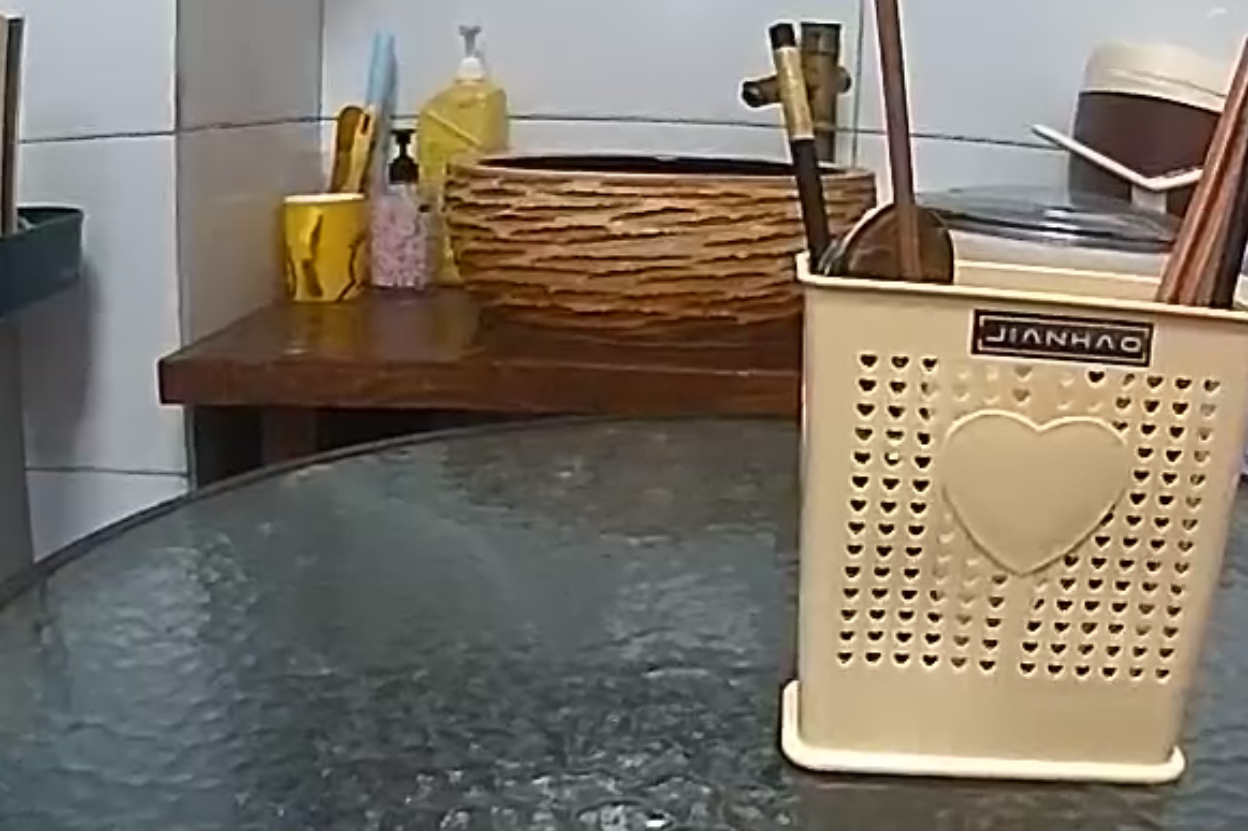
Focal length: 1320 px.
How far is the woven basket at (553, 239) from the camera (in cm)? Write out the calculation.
Actual size ≈ 13.8 cm
Edges: (624, 155), (624, 329)
Size in pixels = 329 - 155 = 174 px
Depth = focal length * actual size / size in pixels = 1320 * 13.8 / 174 = 104.7 cm
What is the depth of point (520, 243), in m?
1.037
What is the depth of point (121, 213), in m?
1.031
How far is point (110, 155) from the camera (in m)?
1.015
